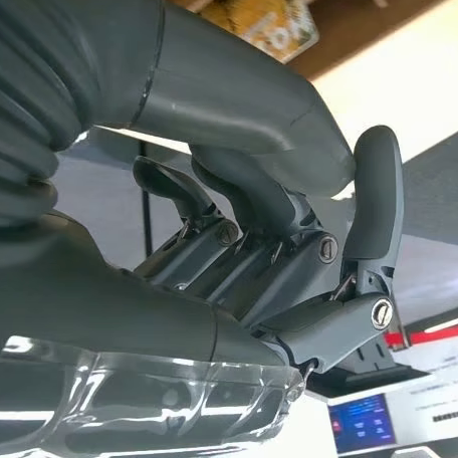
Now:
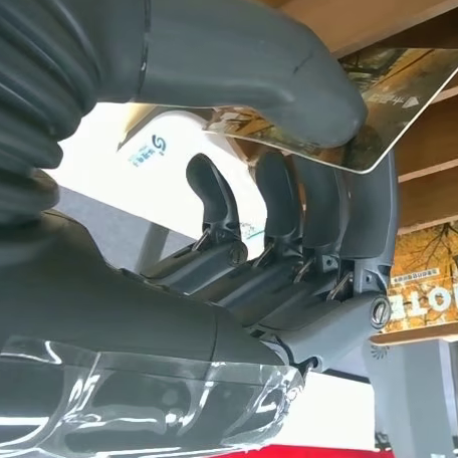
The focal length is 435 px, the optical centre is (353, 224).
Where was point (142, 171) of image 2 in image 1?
out of view
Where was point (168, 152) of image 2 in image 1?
out of view
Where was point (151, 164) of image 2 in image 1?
out of view
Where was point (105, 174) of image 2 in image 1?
out of view
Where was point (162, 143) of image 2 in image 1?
out of view
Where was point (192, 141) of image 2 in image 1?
out of view
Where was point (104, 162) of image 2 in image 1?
out of view
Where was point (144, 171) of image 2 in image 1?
out of view
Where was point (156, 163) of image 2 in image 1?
out of view
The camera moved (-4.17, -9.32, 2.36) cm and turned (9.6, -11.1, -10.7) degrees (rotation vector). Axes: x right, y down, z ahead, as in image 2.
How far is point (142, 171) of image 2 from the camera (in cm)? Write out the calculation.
In image 1: out of view, so can't triangulate
Depth by eye ≈ 28.3 cm
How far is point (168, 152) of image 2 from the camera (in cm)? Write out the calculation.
In image 1: out of view, so can't triangulate
Depth by eye ≈ 26.5 cm
